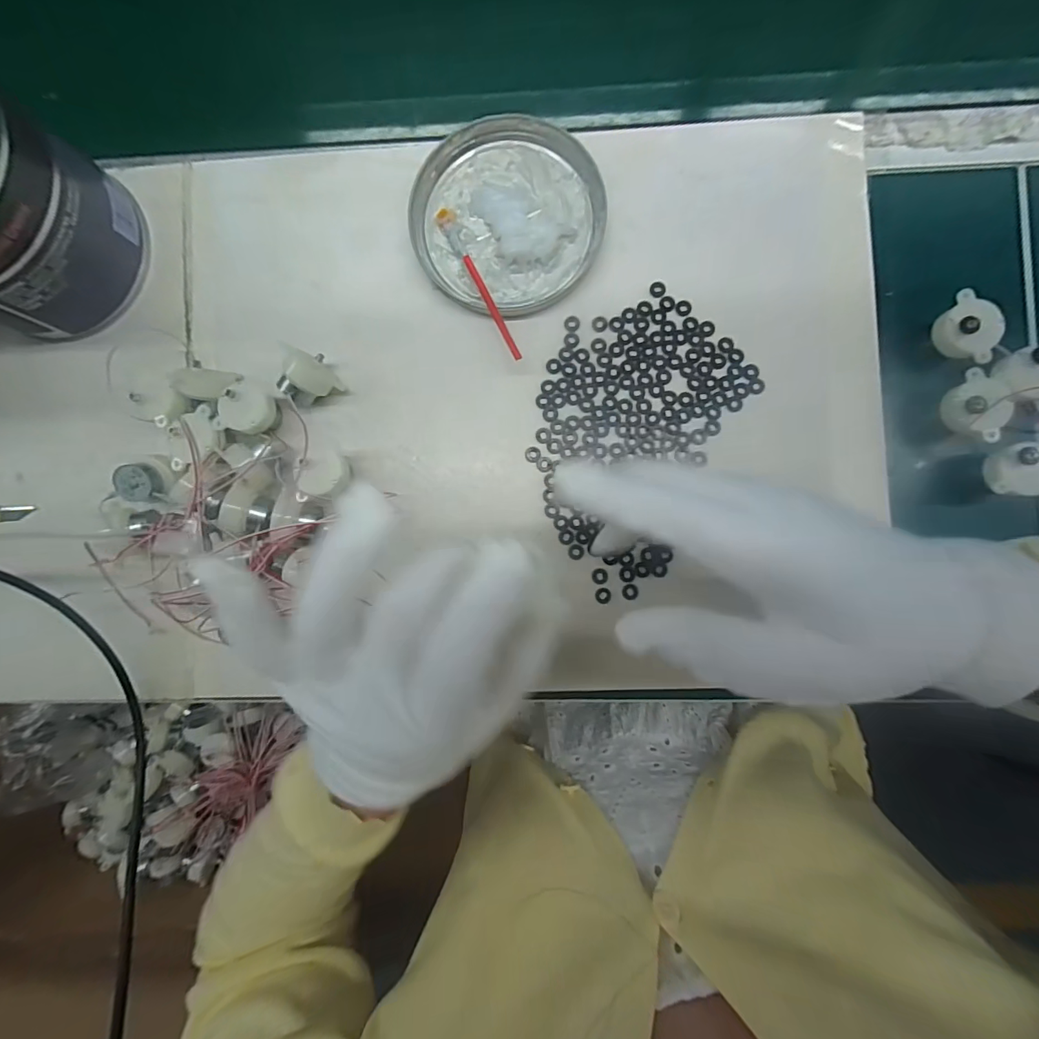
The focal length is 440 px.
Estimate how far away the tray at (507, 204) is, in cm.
30.5
